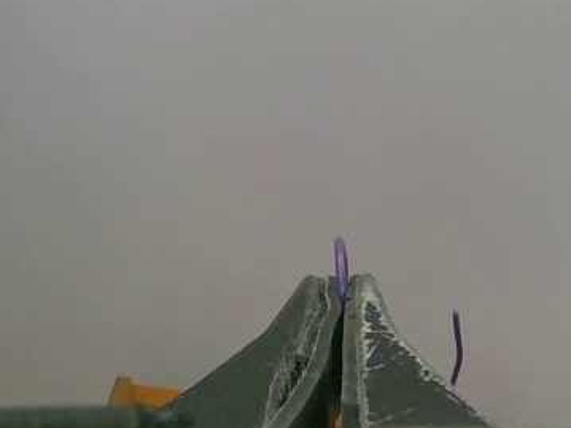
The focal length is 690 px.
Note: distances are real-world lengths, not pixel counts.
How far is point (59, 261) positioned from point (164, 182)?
0.133 metres

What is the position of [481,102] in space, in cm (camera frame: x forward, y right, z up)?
(66.3, 19.7, 11.2)

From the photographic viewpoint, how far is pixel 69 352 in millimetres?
752

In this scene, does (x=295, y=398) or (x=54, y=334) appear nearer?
(x=295, y=398)

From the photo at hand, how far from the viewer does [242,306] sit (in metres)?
0.742

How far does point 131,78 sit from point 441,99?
0.293 m

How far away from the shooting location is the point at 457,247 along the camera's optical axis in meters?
0.731

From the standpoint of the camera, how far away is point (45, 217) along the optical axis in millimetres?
689

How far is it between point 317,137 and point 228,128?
86 millimetres

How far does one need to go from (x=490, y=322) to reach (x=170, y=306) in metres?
0.357

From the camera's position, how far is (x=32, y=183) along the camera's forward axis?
0.675m

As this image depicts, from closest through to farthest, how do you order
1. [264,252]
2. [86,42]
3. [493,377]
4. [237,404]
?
[237,404] < [86,42] < [264,252] < [493,377]

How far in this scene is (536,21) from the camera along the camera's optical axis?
63.2 cm

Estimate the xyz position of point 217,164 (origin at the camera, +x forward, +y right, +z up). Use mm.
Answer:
(675, -64, 48)

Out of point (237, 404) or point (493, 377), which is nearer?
point (237, 404)

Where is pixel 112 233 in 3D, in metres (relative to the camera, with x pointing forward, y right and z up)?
(0.699, -0.166, -0.018)

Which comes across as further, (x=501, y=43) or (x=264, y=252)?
(x=264, y=252)

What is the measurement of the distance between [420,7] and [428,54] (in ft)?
0.152

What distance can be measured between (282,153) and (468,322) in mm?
297

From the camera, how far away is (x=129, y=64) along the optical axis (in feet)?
2.073

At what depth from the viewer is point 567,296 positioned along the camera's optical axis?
770mm

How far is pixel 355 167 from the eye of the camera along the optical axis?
0.685 meters

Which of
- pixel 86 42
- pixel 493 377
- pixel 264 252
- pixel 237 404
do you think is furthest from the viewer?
pixel 493 377
